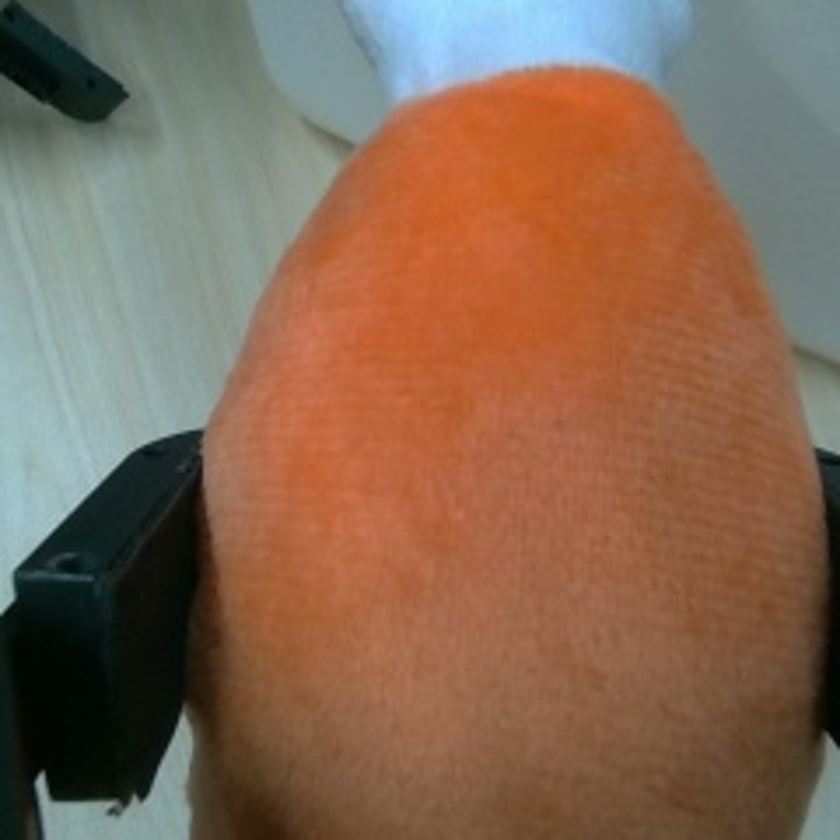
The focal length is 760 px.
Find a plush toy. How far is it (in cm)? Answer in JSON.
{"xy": [505, 649], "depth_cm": 6.6}
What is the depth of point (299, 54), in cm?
22.3
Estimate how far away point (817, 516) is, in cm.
7.8
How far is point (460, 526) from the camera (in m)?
0.067
